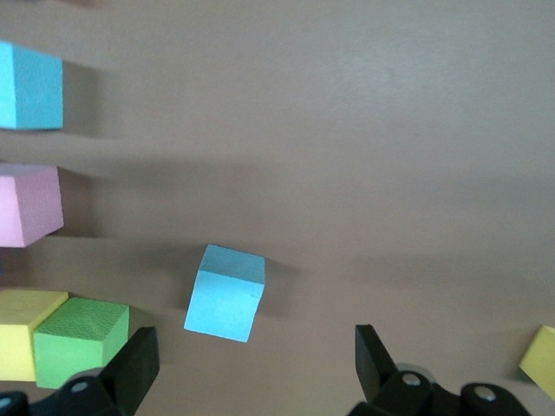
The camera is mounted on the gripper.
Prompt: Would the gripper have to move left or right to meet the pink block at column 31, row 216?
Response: left

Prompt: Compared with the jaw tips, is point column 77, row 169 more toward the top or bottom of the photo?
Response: top

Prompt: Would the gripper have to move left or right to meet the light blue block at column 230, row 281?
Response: left

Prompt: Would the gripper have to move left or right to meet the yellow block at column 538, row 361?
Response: right

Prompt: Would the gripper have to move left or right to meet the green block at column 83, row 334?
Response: left

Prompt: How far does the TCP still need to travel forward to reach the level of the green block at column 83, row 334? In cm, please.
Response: 13.5

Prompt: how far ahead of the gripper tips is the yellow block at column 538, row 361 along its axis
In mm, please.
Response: 192

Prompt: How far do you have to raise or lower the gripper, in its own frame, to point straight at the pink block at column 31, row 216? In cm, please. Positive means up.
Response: 4.0

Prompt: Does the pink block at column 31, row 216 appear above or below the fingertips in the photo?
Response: above

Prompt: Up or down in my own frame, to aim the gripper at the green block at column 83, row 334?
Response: down

